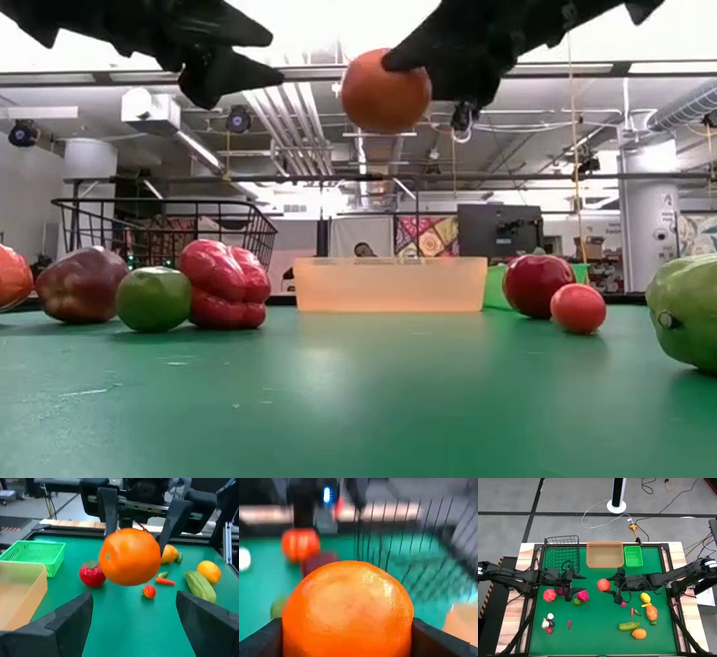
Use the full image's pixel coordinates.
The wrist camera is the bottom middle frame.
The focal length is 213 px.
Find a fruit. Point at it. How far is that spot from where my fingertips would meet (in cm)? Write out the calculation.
Where the fingertips would meet: at (350, 629), depth ≈ 10.9 cm
Fruit: at (347, 608), depth ≈ 8.6 cm
Forward = object depth − fingertip depth = 8.6 − 10.9 = -2.3 cm
Right of the fingertips ≈ -0.4 cm
Down from the fingertips ≈ -1.2 cm
Straight-line distance = √(forward² + right² + down²) = √((-2.3)² + (-0.4)² + (-1.2)²) = 2.6 cm
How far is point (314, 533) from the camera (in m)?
0.453
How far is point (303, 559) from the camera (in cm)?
44.0
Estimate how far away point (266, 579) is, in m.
0.435
